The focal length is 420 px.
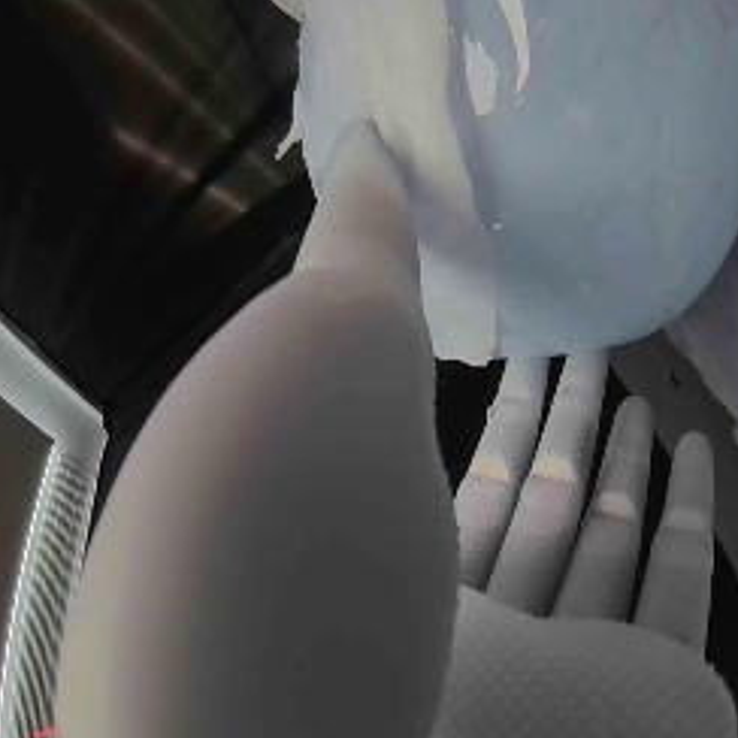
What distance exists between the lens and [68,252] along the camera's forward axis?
115.2cm

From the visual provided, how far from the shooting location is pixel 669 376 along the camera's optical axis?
0.836 feet

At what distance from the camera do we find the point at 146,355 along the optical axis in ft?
4.84

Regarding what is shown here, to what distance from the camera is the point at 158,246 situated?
1199 millimetres

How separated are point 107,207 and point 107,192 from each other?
0.143 feet

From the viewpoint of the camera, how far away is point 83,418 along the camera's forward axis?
1.50 meters

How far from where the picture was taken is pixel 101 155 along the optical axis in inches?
38.60

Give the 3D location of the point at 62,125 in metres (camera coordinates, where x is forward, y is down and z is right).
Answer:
(0.899, -0.546, -0.861)

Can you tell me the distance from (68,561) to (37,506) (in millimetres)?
196

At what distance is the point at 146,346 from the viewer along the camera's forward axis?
1.45m

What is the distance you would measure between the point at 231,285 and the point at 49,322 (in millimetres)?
772

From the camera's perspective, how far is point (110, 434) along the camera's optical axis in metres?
1.56

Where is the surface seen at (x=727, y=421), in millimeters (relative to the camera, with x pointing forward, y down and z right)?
(198, 25, 225)

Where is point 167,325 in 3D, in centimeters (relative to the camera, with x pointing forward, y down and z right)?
(140.1, -12.9, -72.9)

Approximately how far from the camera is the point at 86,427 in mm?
1502
